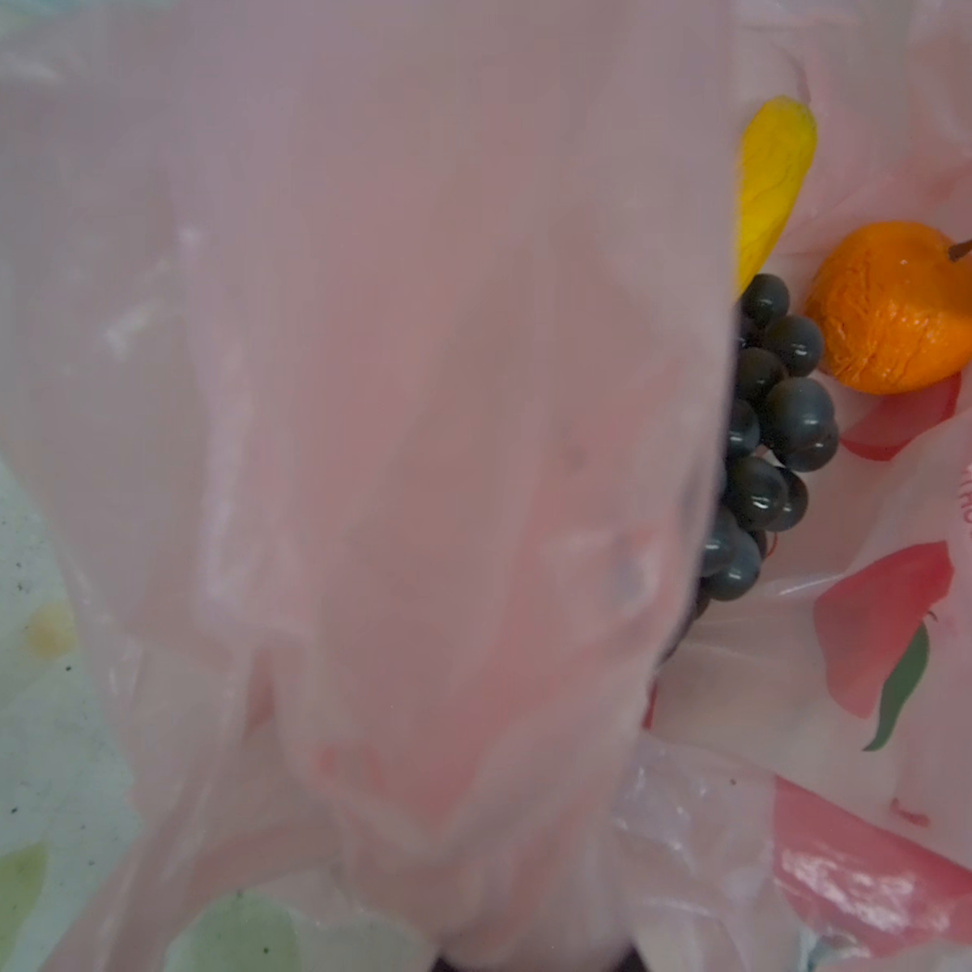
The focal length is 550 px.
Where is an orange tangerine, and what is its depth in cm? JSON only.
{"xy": [897, 306], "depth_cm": 17.7}
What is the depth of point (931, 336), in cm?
17.5
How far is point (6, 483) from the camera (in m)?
0.138
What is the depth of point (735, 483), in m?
0.149
